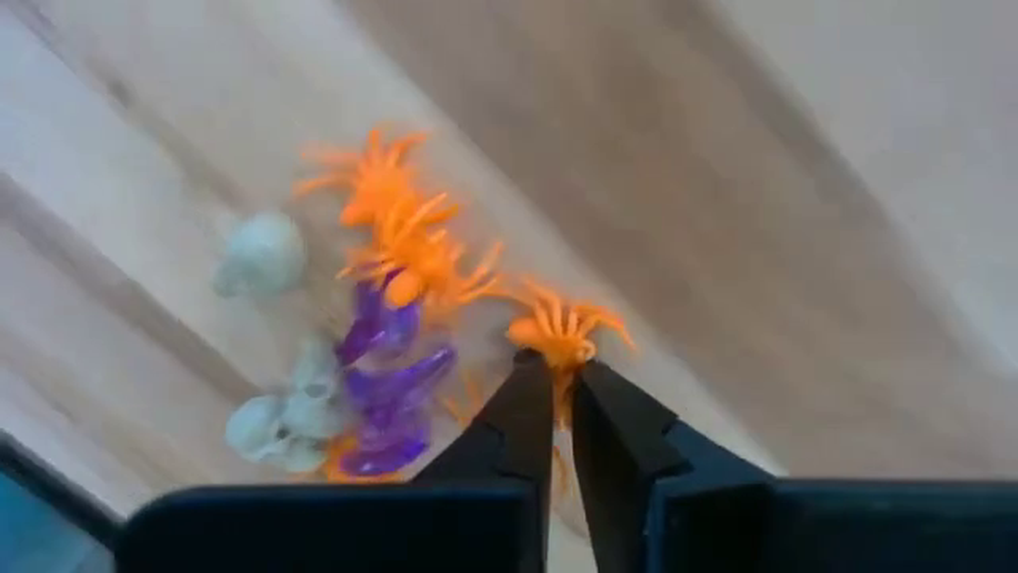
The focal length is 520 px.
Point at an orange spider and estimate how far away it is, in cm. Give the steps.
Pixel: (415, 249)
Edges: (379, 223), (466, 303)
Span in the image = sqrt((466 - 379)**2 + (303 - 223)**2) = 118 px
True span ~ 2.4 cm
Distance = focal length * true span / span in the image = 520 * 2.4 / 118 = 10.6 cm
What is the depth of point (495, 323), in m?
0.11
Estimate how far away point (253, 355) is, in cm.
13.1
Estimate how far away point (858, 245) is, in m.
0.09
